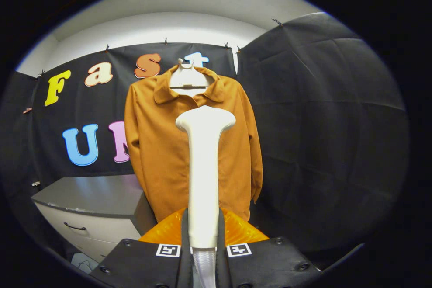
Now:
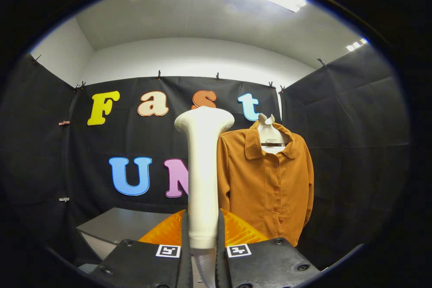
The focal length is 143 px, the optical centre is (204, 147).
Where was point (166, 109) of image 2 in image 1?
[110, 76]
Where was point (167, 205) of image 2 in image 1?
[118, 171]
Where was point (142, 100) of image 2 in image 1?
[89, 72]
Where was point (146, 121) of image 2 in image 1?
[92, 91]
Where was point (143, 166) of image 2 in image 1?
[90, 133]
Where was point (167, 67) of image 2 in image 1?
[116, 41]
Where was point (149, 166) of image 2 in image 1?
[96, 132]
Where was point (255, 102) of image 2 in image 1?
[205, 59]
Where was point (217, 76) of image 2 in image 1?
[165, 41]
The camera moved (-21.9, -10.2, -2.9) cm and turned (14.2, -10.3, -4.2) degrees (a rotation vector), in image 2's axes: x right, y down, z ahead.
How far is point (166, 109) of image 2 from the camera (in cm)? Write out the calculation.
Same point in image 1: (110, 76)
Lens distortion: too large to triangulate
Depth ≈ 104.6 cm
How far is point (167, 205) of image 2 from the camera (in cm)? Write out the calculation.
Same point in image 1: (118, 171)
Lens distortion: too large to triangulate
Depth ≈ 94.8 cm
